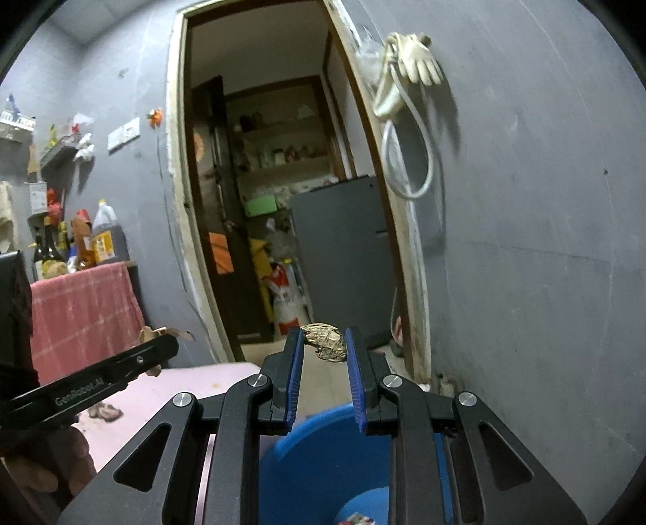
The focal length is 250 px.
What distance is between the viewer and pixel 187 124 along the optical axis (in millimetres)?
735

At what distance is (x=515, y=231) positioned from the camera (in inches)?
16.69

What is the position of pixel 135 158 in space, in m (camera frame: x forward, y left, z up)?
(0.655, 0.675, 0.406)

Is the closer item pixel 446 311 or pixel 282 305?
pixel 446 311

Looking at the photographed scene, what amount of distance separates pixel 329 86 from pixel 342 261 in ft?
5.285

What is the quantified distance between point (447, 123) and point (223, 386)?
801 mm

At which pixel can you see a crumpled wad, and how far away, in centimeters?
(326, 341), 11.9 centimeters

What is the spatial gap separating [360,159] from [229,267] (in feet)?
3.781

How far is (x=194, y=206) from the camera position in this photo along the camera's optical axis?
76.9 cm

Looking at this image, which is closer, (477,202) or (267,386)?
(267,386)

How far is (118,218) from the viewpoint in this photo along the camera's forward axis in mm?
677

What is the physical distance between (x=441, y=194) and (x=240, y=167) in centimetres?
166.8

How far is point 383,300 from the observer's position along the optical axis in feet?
3.921

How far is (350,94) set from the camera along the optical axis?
1.326 m

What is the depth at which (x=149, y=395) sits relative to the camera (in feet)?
0.947

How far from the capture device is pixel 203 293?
759mm

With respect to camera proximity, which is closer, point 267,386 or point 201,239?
point 267,386

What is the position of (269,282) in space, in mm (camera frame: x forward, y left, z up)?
(1702, 354, -93)
